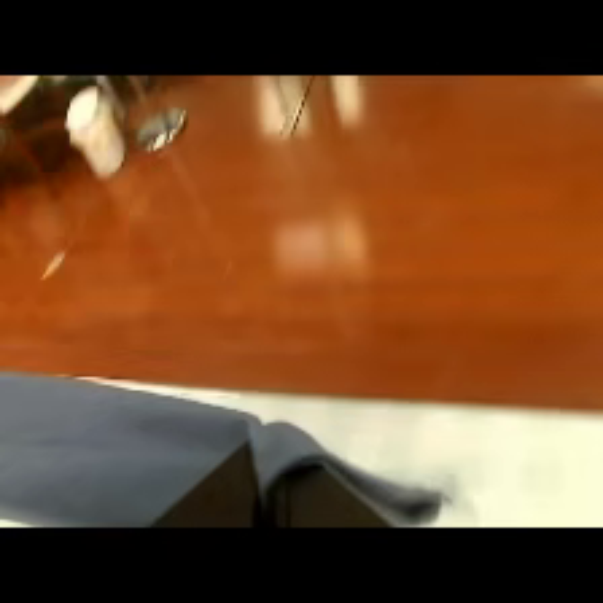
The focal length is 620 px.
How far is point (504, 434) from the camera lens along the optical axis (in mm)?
668

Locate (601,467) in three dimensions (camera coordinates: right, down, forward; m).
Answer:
(0.338, 0.131, 0.616)

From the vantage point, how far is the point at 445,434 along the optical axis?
0.69 m

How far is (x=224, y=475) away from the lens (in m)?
0.16

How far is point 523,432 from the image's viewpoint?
2.174 feet

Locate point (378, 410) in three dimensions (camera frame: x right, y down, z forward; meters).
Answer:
(0.138, 0.089, 0.730)

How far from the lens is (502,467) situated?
0.65 meters

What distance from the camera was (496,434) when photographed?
670 millimetres

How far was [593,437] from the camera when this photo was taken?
2.093 feet

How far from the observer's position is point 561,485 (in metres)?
0.62

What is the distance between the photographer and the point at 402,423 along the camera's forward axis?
0.71 meters

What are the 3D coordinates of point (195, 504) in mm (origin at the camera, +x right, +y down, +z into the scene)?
(-16, 40, 144)
